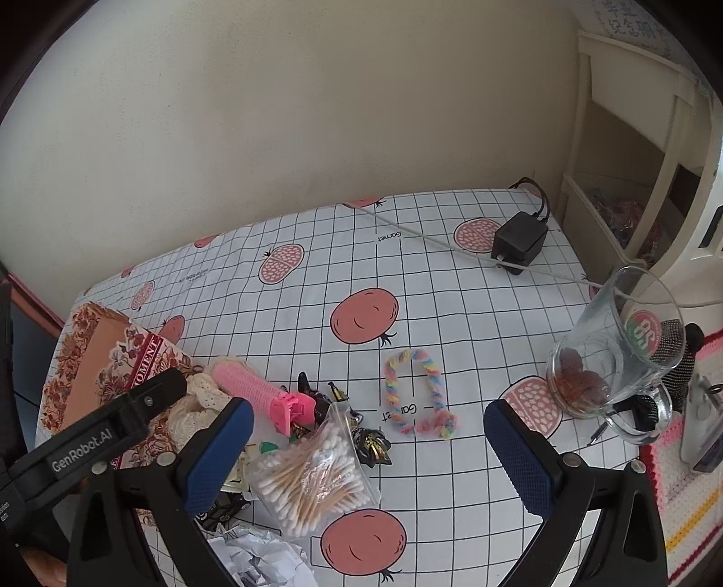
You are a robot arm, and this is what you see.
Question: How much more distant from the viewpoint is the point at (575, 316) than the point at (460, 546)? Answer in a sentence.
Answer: How much farther the point at (575, 316) is than the point at (460, 546) from the camera: 3.0 inches.

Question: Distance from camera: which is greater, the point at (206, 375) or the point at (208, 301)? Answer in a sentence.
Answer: In this photo, of the point at (206, 375) and the point at (208, 301), the more distant one is the point at (208, 301).

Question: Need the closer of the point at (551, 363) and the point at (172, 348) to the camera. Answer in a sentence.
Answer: In the depth comparison of the point at (551, 363) and the point at (172, 348), the closer one is the point at (551, 363).

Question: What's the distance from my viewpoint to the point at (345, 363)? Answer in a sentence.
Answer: In this image, the depth of the point at (345, 363) is roughly 10.1 inches.

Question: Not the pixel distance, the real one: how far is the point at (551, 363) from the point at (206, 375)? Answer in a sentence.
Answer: Measured point to point, the point at (551, 363) and the point at (206, 375) are 12.3 inches apart.

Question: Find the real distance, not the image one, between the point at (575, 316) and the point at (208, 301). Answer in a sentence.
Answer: The actual distance between the point at (575, 316) and the point at (208, 301) is close to 17.8 inches.

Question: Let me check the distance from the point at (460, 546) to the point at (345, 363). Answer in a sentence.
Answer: The point at (460, 546) and the point at (345, 363) sit about 7.6 inches from each other.

